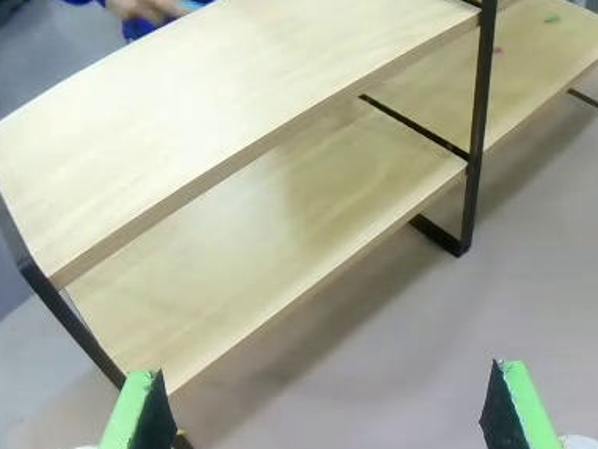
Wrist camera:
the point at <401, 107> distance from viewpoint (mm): 653
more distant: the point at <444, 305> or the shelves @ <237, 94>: point at <444, 305>
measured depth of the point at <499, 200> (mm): 748
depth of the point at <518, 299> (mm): 644
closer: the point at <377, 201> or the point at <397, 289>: point at <377, 201>
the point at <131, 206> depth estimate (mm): 344
